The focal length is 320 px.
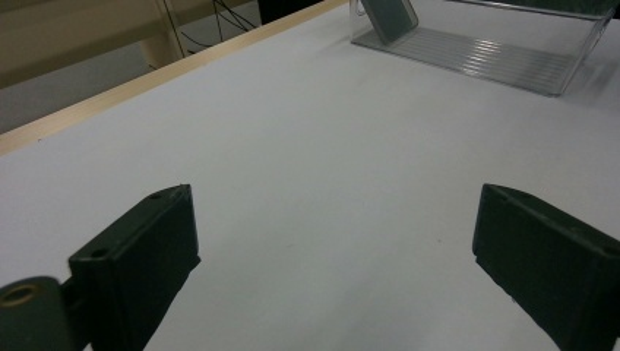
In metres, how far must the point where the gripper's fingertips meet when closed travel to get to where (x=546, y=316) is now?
0.07

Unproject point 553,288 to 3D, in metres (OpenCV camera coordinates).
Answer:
(0.053, 0.025, 0.069)

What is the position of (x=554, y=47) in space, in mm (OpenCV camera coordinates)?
(240, -126, 309)

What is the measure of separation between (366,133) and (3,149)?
374 millimetres

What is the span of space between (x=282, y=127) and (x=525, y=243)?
250mm

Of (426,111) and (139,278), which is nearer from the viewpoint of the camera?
(139,278)

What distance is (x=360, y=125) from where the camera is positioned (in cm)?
30.2

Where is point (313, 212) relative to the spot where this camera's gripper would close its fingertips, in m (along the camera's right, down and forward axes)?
(-0.007, 0.019, 0.114)

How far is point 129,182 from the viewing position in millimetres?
261

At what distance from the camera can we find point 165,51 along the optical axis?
1757 millimetres

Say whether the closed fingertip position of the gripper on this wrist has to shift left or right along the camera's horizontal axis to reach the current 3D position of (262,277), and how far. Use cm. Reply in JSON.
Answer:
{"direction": "left", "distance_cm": 3.9}

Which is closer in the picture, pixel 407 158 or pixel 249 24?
pixel 407 158

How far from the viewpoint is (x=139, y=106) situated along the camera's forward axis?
1.153ft

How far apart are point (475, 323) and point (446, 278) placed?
27mm

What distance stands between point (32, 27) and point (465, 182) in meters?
1.63

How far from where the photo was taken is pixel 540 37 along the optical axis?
0.31 m

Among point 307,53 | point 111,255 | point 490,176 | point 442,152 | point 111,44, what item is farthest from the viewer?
point 111,44

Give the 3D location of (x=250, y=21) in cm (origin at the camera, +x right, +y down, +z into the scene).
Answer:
(-32.9, -85.4, 174.7)

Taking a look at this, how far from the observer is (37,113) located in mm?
1640

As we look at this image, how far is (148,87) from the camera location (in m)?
0.42

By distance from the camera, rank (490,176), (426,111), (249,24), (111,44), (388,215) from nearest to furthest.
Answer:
(388,215)
(490,176)
(426,111)
(111,44)
(249,24)

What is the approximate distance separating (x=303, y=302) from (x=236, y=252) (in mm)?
56

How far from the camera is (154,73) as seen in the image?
0.45 metres

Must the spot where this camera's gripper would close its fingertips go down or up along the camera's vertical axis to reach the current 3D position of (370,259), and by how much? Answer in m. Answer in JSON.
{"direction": "down", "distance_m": 0.045}

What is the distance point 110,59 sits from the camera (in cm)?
187.7

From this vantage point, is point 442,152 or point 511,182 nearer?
point 511,182

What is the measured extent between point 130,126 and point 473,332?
0.34 metres
